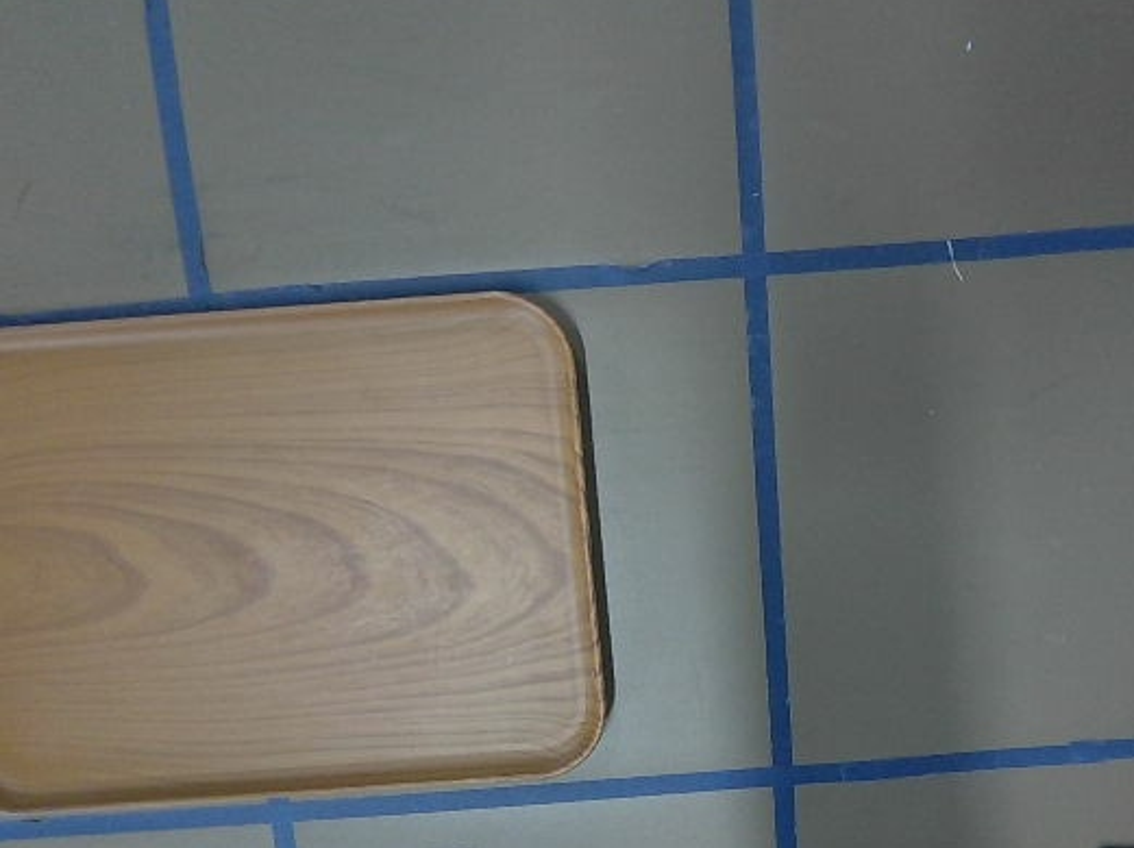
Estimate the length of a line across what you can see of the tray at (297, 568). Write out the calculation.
True span ≈ 22.3 cm
Opposite edges: (275, 309), (305, 787)
Apparent span = √((305 - 275)² + (787 - 309)²) = 479 px
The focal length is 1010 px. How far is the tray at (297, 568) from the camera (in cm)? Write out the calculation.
Depth = focal length · true span / apparent span = 1010 · 22.3 / 479 = 47.0 cm
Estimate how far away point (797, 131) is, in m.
0.429
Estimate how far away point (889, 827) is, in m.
0.489
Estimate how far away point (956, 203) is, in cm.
43.5
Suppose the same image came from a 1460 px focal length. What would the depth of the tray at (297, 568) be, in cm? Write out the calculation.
Depth = focal length · true span / apparent span = 1460 · 22.3 / 479 = 68.0 cm
